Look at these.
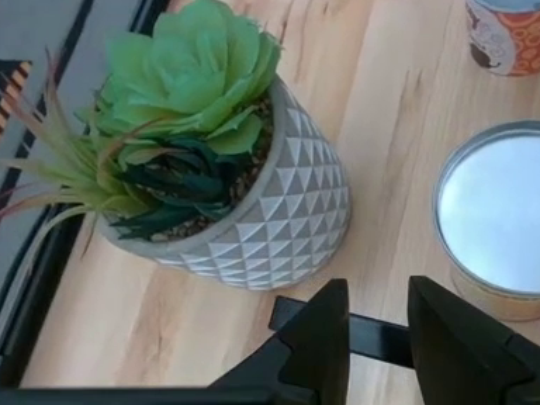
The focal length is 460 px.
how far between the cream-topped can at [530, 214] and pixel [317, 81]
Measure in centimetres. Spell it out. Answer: twenty-seven centimetres
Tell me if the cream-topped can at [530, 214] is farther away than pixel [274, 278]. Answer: no
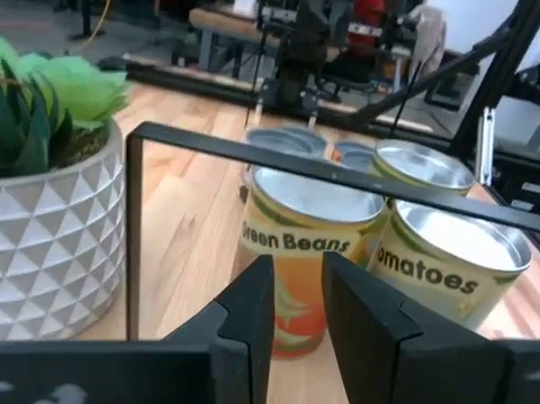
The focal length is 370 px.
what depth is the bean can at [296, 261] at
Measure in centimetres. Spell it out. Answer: seventeen centimetres
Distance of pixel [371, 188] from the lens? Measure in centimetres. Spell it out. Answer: twelve centimetres
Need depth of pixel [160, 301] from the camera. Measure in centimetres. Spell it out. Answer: twenty-eight centimetres
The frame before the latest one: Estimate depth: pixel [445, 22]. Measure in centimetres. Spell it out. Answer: thirty-six centimetres
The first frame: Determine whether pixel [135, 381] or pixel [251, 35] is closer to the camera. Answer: pixel [251, 35]
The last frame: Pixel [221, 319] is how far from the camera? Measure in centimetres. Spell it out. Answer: seven centimetres
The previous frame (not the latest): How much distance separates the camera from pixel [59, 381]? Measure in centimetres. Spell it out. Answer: forty centimetres
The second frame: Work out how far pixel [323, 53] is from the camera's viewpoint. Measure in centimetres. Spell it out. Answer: sixty-seven centimetres
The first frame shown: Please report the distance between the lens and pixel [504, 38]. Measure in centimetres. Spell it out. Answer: twenty-five centimetres
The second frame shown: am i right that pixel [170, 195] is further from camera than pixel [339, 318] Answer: yes
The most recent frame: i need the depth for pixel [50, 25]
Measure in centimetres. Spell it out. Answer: three hundred sixty centimetres
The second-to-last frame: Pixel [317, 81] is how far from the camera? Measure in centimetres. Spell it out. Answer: thirty-nine centimetres
